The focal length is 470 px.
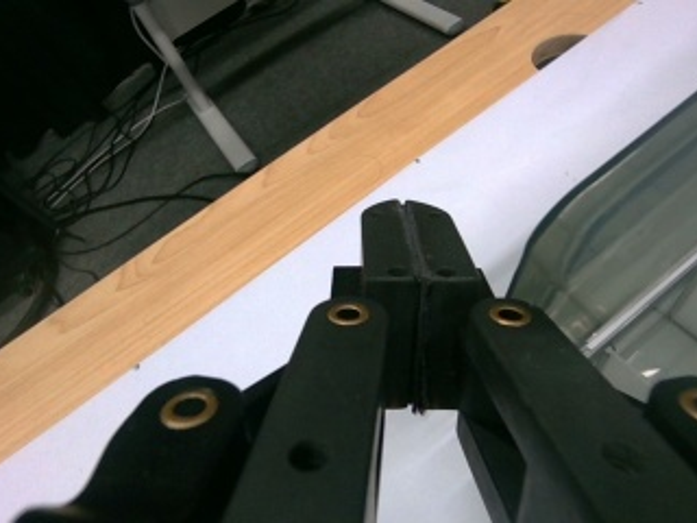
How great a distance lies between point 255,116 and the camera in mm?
1489

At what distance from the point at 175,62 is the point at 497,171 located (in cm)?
136.2

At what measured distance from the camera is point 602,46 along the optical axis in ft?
0.995

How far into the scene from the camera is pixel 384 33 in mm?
1560

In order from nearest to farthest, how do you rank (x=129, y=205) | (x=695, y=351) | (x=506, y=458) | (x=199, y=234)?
(x=506, y=458) < (x=695, y=351) < (x=199, y=234) < (x=129, y=205)

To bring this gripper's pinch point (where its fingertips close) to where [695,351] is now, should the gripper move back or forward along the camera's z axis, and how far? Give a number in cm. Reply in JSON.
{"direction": "forward", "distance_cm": 7.7}

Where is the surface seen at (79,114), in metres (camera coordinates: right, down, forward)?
(-0.964, -0.528, 1.723)

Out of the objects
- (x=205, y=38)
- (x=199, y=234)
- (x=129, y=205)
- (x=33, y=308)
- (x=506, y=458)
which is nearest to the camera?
(x=506, y=458)

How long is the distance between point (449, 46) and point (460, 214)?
190 millimetres

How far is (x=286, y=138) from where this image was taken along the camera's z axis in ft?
4.574

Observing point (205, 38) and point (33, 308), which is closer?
point (33, 308)

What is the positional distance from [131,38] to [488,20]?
1.711 meters

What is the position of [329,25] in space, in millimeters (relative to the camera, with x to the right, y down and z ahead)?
(-64, -844, 1680)

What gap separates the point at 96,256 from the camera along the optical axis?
52.68 inches

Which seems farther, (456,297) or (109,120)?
(109,120)

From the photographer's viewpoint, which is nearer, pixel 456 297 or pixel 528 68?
pixel 456 297

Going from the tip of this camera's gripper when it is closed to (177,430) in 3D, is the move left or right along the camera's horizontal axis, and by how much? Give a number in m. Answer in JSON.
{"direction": "left", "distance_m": 0.036}

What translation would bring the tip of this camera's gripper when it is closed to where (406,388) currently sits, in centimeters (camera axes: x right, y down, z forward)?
(-0.4, 1.8, -2.1)

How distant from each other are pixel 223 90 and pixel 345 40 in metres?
0.448

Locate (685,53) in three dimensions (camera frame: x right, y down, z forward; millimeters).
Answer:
(208, -129, 281)

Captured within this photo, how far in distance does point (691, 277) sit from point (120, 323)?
310mm

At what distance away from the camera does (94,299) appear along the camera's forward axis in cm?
32.8

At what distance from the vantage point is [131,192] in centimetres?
145.2

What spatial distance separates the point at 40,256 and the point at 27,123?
0.641 m

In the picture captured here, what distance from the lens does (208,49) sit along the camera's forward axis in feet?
5.914

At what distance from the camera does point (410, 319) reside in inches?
3.45

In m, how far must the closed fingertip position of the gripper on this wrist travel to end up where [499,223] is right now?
0.155
